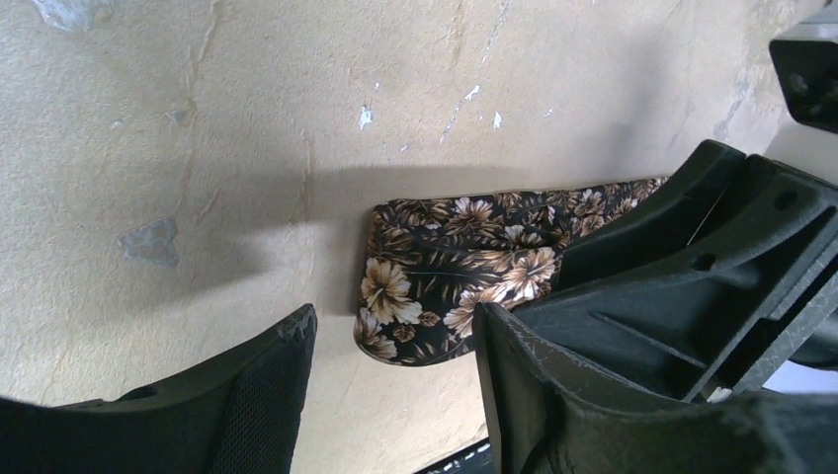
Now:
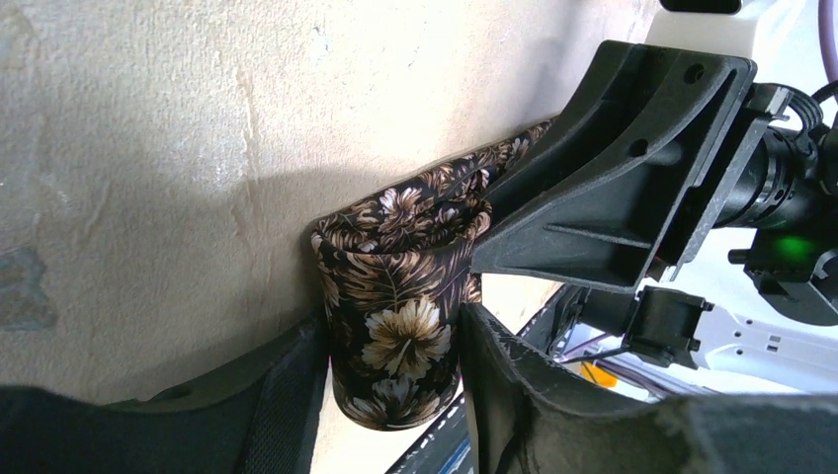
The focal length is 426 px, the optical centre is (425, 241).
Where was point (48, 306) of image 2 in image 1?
[175, 254]
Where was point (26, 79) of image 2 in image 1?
[188, 131]
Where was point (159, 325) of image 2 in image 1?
[232, 283]
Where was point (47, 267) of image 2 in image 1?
[178, 231]
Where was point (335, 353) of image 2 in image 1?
moved
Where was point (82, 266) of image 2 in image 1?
[195, 235]
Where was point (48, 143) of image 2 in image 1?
[192, 164]
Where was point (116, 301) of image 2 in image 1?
[209, 260]
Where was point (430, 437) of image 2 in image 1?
[455, 464]
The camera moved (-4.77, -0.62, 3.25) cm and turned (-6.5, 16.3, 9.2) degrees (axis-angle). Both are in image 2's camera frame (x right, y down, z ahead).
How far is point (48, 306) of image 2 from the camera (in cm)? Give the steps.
Same point in image 1: (175, 254)
Lens distortion: small
Corrected for the turn = (175, 254) rotated by (6.5, -16.3, -9.2) degrees = (-22, 264)
Parallax in x = -22 - 48 = -70 px
Pixels from centre = -22 - 425 = -447 px
Depth = (focal length · move right - pixels from centre · move ahead) / parallax = (426 · (-4.77) - (-447) · 3.25) / (-70) = (-2032.02 - (-1452.75)) / (-70) = -579.27 / (-70) = 8.3 cm
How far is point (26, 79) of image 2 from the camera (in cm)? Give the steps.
Same point in image 1: (188, 131)
Lens distortion: small
Corrected for the turn = (188, 131) rotated by (6.5, -16.3, -9.2) degrees = (-47, 105)
Parallax in x = -47 - 26 = -73 px
Pixels from centre = -47 - 425 = -472 px
Depth = (focal length · move right - pixels from centre · move ahead) / parallax = (426 · (-4.77) - (-472) · 3.25) / (-73) = (-2032.02 - (-1534)) / (-73) = -498.02 / (-73) = 6.8 cm
